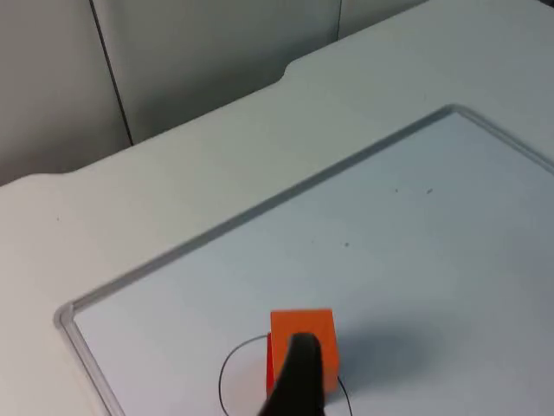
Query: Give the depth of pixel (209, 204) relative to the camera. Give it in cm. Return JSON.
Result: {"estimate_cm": 64.2}
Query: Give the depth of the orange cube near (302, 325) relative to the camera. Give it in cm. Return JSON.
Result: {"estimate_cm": 41.2}
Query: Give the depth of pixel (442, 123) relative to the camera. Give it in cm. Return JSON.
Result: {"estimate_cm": 73.3}
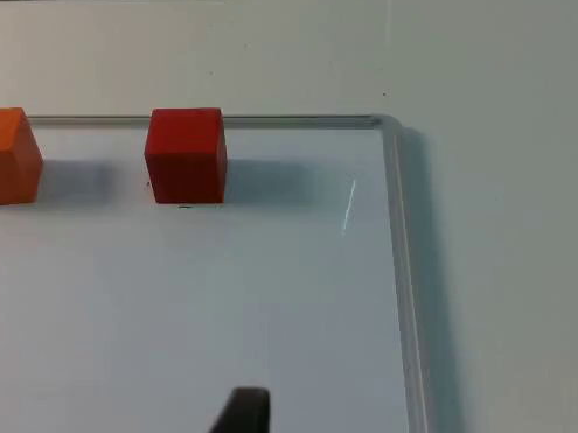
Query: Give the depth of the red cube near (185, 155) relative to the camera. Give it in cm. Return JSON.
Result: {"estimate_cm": 48.7}
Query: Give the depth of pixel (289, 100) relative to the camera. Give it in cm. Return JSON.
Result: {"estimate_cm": 61.3}
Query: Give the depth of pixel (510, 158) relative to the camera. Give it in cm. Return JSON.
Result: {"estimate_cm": 55.2}
